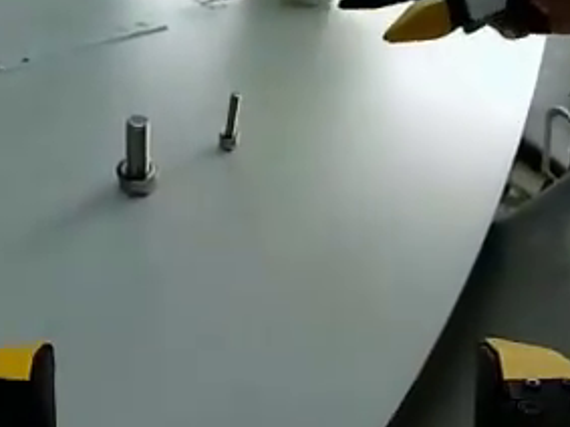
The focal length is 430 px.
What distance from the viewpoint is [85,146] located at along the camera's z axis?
1.257 feet

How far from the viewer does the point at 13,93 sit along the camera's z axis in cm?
42.0

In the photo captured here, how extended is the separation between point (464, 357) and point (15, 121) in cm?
48.3

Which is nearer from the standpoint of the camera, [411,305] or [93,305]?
[93,305]

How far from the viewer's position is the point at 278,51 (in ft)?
2.178

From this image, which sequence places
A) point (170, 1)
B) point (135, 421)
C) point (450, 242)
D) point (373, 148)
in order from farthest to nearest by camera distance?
1. point (170, 1)
2. point (373, 148)
3. point (450, 242)
4. point (135, 421)

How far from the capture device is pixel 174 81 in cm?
51.5

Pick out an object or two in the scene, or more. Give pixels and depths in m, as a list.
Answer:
- large bolt (137, 152): 0.328 m
- small bolt (230, 119): 0.414 m

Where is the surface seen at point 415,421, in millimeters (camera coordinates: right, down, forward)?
(89, 141, 253)

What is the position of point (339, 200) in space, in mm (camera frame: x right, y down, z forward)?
(52, -12, 405)

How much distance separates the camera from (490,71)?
0.875m

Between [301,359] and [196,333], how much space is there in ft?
0.233

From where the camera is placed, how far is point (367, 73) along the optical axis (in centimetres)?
67.0

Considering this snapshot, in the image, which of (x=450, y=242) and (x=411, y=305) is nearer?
(x=411, y=305)

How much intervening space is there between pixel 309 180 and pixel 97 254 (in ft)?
0.700

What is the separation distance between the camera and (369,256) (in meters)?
0.358

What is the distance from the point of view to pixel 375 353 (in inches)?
11.34

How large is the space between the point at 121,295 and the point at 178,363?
6.4 centimetres
